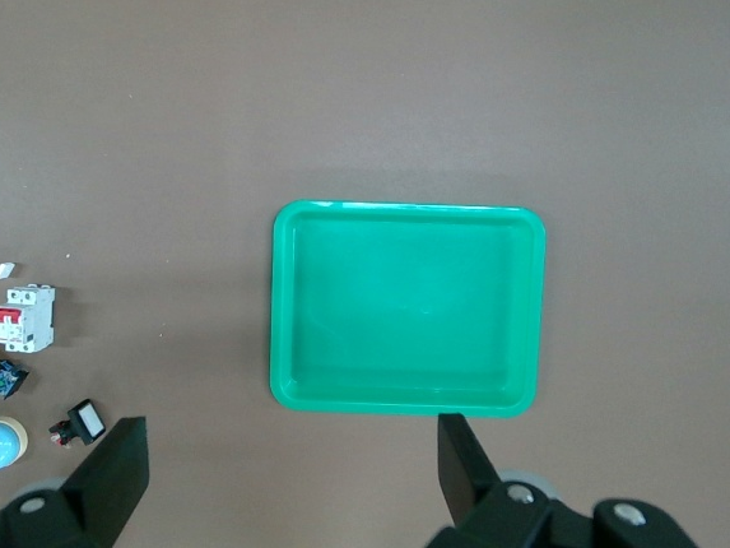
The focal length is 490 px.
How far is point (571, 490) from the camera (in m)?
0.644
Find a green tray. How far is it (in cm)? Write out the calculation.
Pixel: (405, 305)
Edges: (273, 304), (539, 313)
Size in the image = √((539 − 273)² + (313 − 304)²) = 266 px
True size ≈ 33.1 cm
Depth = focal length × true size / size in the image = 490 × 33.1 / 266 = 61.0 cm
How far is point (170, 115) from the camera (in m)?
0.623
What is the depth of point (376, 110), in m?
0.617
